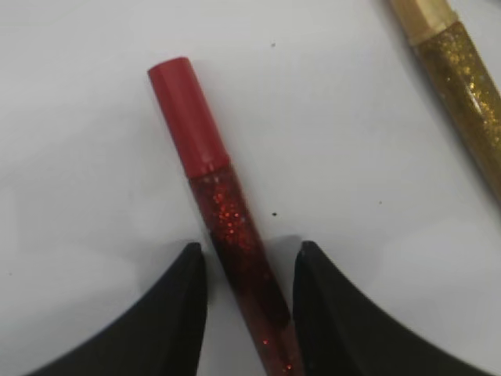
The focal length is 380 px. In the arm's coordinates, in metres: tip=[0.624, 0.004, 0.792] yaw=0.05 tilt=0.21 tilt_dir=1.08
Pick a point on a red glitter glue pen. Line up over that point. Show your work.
Red glitter glue pen: pixel (215, 196)
Where the gripper would land: (248, 253)
Offset right in the picture ≈ -0.011 m
Offset up in the picture ≈ 0.022 m
Picture right, in the arm's axes = (cos(yaw), sin(yaw)) = (cos(0.05), sin(0.05)) = (0.999, 0.050)
Picture up, in the arm's axes = (-sin(yaw), cos(yaw)) = (-0.050, 0.999)
Move = offset right · picture right + offset up · picture up = -0.011 · (0.999, 0.050) + 0.022 · (-0.050, 0.999) = (-0.012, 0.021) m
Target = tip + move = (0.624, 0.004) + (-0.012, 0.021) = (0.612, 0.025) m
Length of the move = √((-0.012)² + 0.021²) = 0.024 m
Already lined up (within 0.02 m)? 0.024 ≥ 0.02, so no
